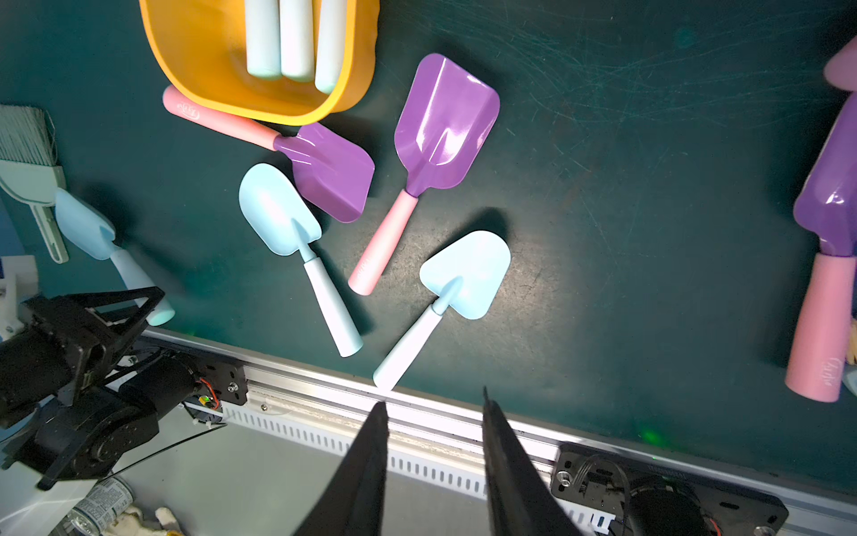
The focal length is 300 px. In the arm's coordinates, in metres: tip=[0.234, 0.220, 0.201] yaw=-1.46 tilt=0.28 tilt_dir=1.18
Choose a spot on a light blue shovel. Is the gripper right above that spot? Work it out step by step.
Light blue shovel: at (462, 274)
Where the gripper would land: (481, 249)
Error right in the image ≈ -0.016 m
Error up in the image ≈ -0.025 m
Image right, in the arm's axes = (cos(yaw), sin(yaw)) = (cos(-1.46), sin(-1.46)) = (0.111, -0.994)
Image up, in the arm's axes = (-sin(yaw), cos(yaw)) = (0.994, 0.111)
Move = error right × image right + error up × image up = -0.016 × (0.111, -0.994) + (-0.025) × (0.994, 0.111) = (-0.027, 0.013) m
New position = tip + move = (0.234, 0.220) + (-0.027, 0.013) = (0.207, 0.233) m
Distance to move = √((-0.027)² + 0.013²) = 0.030 m
Lined up (within 0.02 m)? 0.030 ≥ 0.02, so no
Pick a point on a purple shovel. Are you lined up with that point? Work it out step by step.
Purple shovel: at (331, 166)
Where the gripper would land: (481, 249)
Error right in the image ≈ -0.136 m
Error up in the image ≈ 0.061 m
Image right, in the arm's axes = (cos(yaw), sin(yaw)) = (cos(-1.46), sin(-1.46)) = (0.111, -0.994)
Image up, in the arm's axes = (-sin(yaw), cos(yaw)) = (0.994, 0.111)
Move = error right × image right + error up × image up = -0.136 × (0.111, -0.994) + 0.061 × (0.994, 0.111) = (0.046, 0.142) m
New position = tip + move = (0.234, 0.220) + (0.046, 0.142) = (0.280, 0.362) m
Distance to move = √(0.046² + 0.142²) = 0.149 m
Lined up (within 0.02 m)? 0.149 ≥ 0.02, so no
